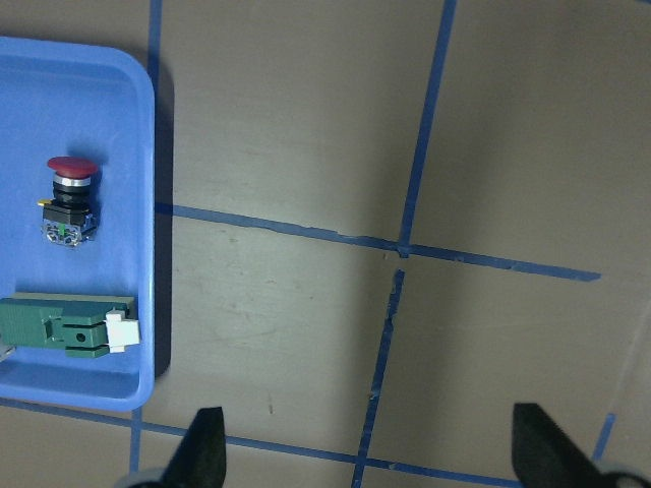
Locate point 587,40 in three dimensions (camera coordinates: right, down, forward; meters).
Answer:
(0.207, -0.164, 0.378)

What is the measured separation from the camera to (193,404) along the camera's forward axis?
481mm

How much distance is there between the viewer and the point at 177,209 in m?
0.424

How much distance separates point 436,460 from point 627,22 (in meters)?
0.439

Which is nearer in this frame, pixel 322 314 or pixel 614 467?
pixel 322 314

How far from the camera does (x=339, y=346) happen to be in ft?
1.506

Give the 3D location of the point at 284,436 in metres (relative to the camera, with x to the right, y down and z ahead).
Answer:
(-0.047, 0.201, 0.489)

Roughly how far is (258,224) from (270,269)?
0.045 metres

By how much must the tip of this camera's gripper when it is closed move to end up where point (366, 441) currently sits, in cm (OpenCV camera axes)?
(2.6, 14.8, 32.9)

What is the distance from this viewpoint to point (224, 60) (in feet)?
1.273

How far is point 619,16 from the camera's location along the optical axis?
1.221 ft

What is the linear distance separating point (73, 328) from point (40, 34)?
0.249m

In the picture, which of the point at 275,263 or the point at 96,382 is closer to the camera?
the point at 275,263

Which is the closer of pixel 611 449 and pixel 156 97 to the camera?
pixel 156 97

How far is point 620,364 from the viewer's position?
458 millimetres

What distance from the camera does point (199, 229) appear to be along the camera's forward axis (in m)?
0.429

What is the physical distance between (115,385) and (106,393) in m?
0.011

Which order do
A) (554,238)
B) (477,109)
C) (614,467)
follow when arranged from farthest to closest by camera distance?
(614,467)
(554,238)
(477,109)

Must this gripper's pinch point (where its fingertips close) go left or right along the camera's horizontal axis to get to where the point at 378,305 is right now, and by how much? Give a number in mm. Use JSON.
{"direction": "right", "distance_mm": 34}

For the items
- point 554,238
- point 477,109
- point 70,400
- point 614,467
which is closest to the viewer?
point 477,109

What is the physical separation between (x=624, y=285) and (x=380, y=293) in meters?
0.225

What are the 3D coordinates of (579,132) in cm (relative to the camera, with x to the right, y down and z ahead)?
(21.1, -9.4, 39.8)

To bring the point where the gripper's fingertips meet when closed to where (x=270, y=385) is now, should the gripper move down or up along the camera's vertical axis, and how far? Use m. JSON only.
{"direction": "down", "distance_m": 0.085}

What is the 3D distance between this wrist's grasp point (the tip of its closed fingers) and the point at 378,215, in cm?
27.6

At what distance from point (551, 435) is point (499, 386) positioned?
37.4 centimetres

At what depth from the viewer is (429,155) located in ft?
1.331

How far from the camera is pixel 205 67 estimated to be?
1.279 ft
